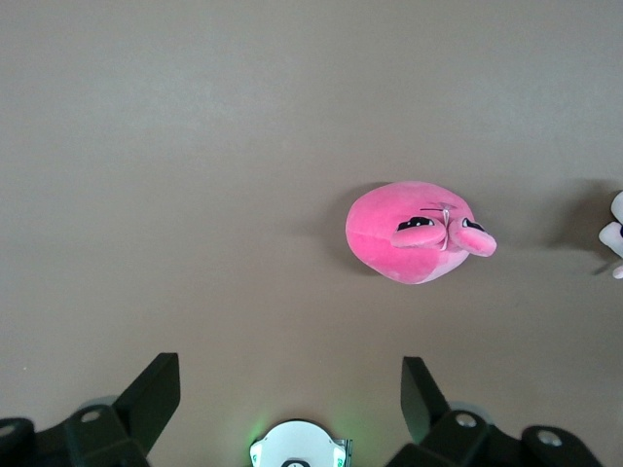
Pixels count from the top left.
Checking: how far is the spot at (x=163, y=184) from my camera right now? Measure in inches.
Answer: 23.9 inches
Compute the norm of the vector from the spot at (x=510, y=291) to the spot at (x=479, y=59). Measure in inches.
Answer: 14.7 inches
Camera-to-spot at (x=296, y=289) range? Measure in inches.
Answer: 25.4 inches
